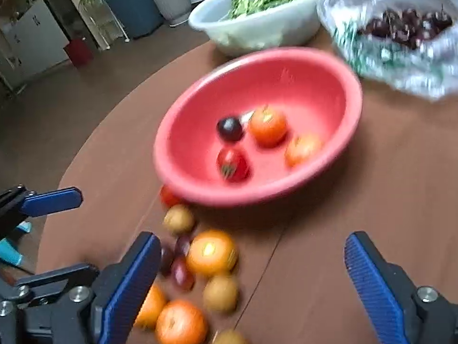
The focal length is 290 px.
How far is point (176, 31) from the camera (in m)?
2.13
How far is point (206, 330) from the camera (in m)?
0.18
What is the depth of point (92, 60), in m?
2.60
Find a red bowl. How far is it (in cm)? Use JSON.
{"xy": [193, 114], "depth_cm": 30.8}
